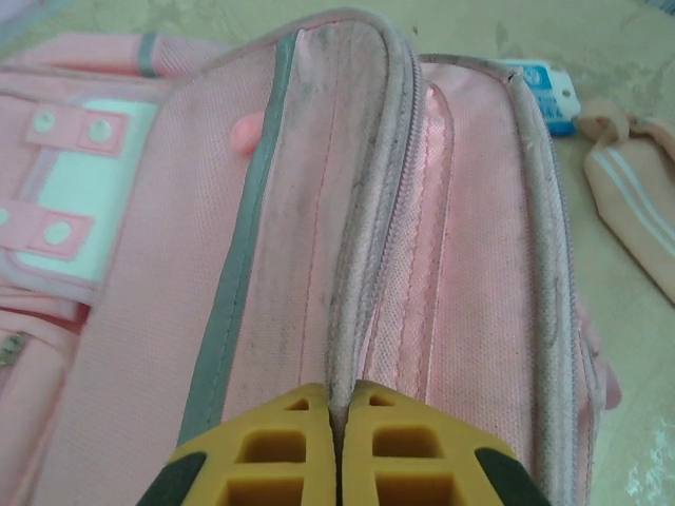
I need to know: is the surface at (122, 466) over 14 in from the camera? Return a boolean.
false
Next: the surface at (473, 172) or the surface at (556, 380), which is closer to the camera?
surface at (556, 380)
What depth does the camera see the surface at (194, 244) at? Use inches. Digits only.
8.2
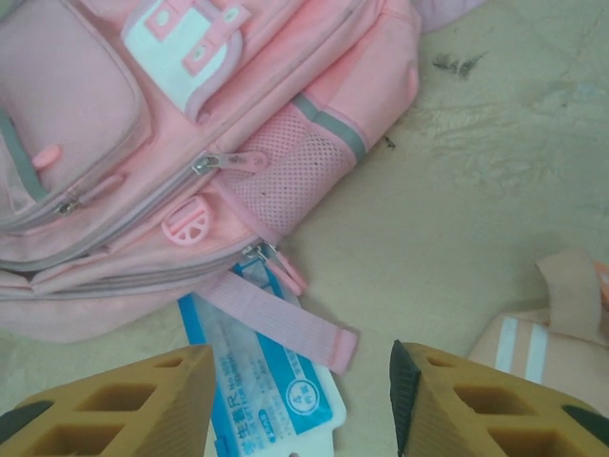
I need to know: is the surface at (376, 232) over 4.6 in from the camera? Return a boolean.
true
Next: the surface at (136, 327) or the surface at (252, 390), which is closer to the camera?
surface at (252, 390)
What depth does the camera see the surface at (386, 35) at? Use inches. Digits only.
9.2
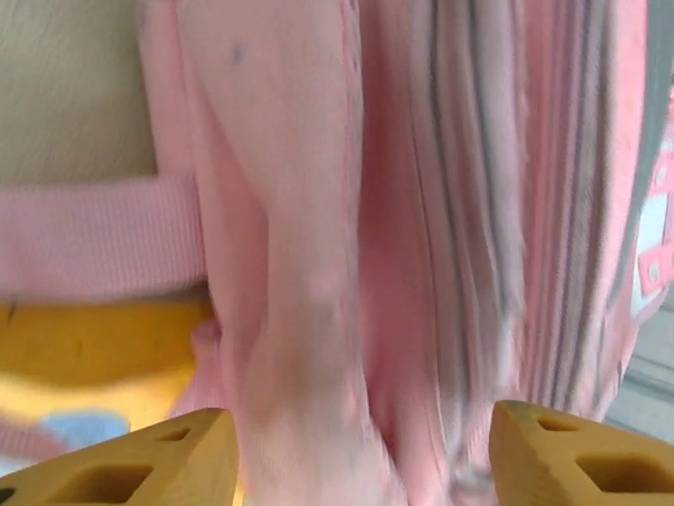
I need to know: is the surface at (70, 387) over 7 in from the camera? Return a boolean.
false
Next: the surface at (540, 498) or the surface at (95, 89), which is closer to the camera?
surface at (540, 498)
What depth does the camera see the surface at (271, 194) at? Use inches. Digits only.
3.9
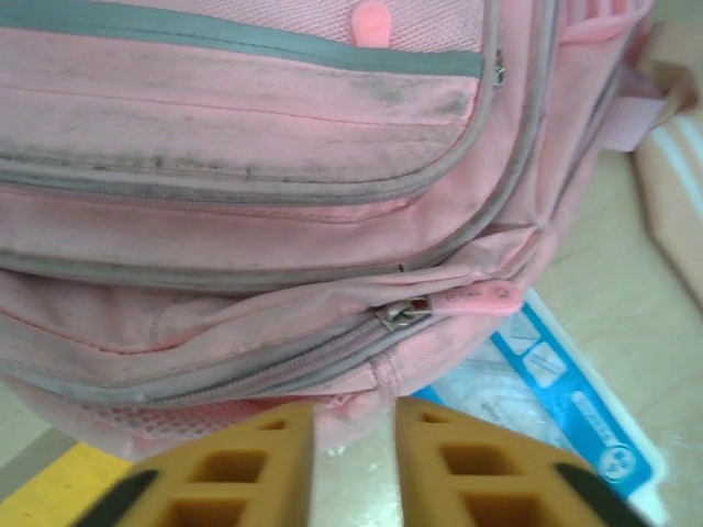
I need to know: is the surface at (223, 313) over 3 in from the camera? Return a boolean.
true
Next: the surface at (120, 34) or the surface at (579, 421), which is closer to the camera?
surface at (120, 34)
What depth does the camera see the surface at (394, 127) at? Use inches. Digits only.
5.7
